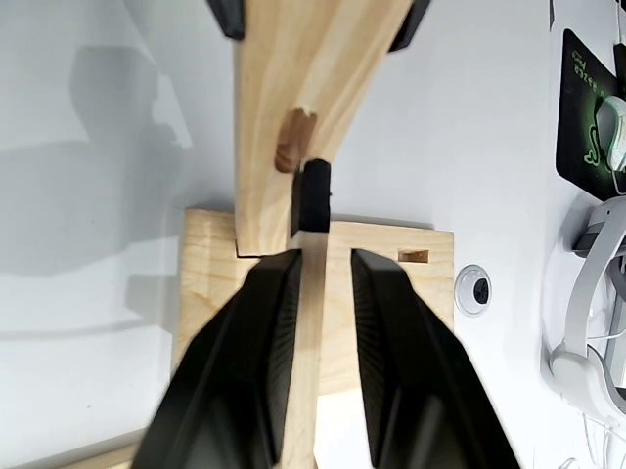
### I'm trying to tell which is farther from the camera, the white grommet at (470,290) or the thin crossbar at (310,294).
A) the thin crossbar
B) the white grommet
B

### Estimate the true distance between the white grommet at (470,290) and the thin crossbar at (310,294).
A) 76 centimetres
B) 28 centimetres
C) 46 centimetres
B

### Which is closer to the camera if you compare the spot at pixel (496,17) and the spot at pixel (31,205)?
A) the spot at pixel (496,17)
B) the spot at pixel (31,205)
B

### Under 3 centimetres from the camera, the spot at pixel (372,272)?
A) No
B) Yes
A

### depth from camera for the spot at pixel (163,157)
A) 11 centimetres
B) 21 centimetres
B

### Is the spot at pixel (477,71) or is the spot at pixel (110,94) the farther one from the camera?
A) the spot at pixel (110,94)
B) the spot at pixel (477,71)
B

